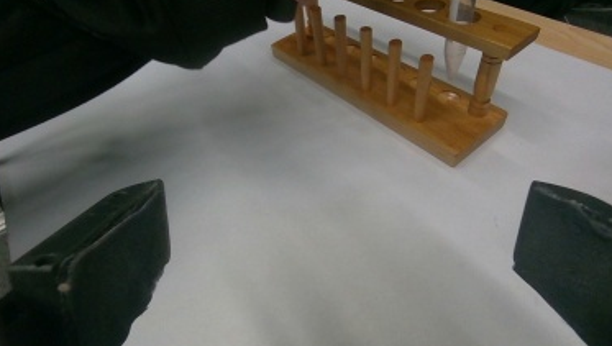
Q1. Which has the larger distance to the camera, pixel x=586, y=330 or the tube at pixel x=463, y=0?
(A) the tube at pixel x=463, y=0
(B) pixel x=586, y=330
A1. A

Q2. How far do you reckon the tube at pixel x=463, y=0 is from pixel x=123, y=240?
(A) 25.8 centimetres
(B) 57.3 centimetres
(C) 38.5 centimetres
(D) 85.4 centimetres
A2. A

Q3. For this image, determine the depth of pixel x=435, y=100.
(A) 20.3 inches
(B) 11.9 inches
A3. B

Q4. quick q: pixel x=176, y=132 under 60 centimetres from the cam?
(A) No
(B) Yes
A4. B

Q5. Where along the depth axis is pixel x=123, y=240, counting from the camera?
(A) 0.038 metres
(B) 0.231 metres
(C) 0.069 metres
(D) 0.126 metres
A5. C

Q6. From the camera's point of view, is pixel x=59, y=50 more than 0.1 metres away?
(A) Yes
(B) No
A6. A

